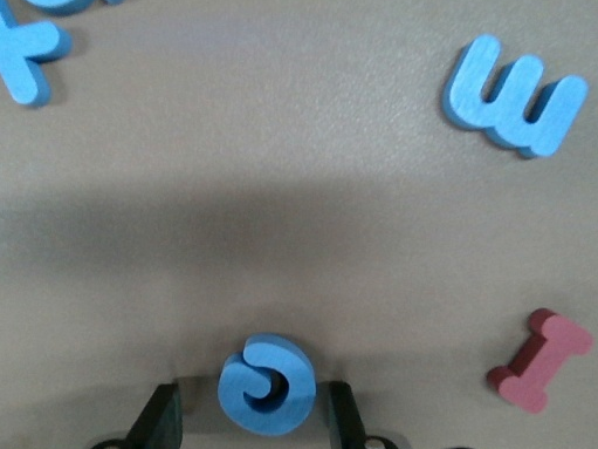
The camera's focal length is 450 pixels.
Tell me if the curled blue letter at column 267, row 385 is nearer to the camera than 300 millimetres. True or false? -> true
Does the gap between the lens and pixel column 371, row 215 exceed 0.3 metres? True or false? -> false
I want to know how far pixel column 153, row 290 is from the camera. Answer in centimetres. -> Maybe 15.0 centimetres.
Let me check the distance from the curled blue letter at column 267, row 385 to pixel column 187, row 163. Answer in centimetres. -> That's roughly 7.7 centimetres.
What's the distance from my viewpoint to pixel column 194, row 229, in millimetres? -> That's 148 millimetres.
